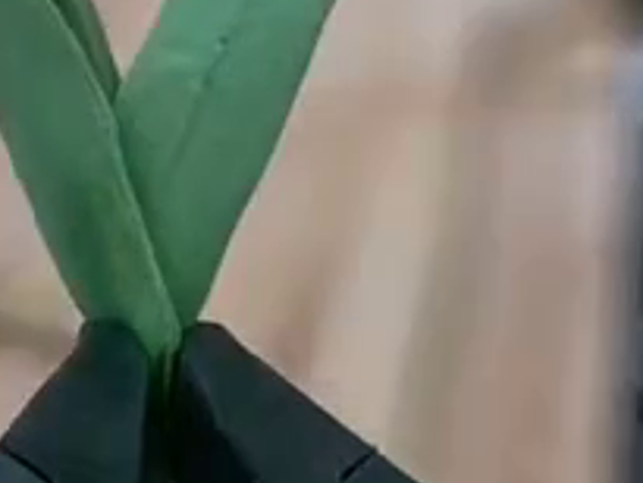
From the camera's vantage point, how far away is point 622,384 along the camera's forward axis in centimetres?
47.5

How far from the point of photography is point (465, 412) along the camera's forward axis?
41.2 cm

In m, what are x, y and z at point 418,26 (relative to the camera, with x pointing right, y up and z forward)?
(0.043, 0.102, 0.501)

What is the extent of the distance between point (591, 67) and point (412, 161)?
0.534 ft

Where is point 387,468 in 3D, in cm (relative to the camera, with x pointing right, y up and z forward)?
(0.4, -1.6, 7.6)

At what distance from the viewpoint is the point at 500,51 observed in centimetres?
53.2

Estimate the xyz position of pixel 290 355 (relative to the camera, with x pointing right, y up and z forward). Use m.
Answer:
(-0.012, -0.041, 0.371)

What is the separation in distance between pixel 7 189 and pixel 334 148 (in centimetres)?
15.1

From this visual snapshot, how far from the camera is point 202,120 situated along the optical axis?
0.120m

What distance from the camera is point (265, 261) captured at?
0.382m

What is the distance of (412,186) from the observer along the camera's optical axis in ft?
1.476

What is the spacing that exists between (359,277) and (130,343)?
1.030 feet

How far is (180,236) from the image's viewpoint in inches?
4.55

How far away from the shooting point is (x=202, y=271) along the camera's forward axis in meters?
0.116

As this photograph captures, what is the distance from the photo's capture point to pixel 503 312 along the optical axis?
450 mm
